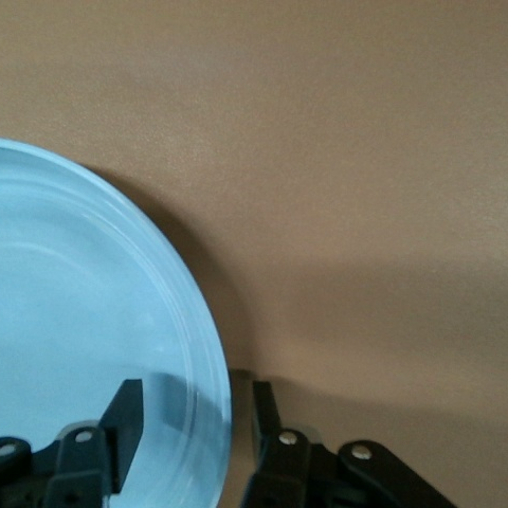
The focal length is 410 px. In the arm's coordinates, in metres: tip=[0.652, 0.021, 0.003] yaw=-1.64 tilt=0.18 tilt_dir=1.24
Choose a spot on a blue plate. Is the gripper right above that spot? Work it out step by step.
Blue plate: at (36, 293)
Spot straight below the gripper: (199, 404)
Gap right in the image ≈ -0.065 m
Gap up in the image ≈ 0.045 m
Image right, in the arm's axes = (cos(yaw), sin(yaw)) = (cos(-1.64), sin(-1.64)) = (-0.069, -0.998)
Image up, in the arm's axes = (-sin(yaw), cos(yaw)) = (0.998, -0.069)
Move = gap right × image right + gap up × image up = -0.065 × (-0.069, -0.998) + 0.045 × (0.998, -0.069) = (0.049, 0.062) m
New position = tip + move = (0.652, 0.021) + (0.049, 0.062) = (0.701, 0.083) m
Length of the move = √(0.049² + 0.062²) = 0.079 m
Lined up (within 0.02 m)? 0.079 ≥ 0.02, so no
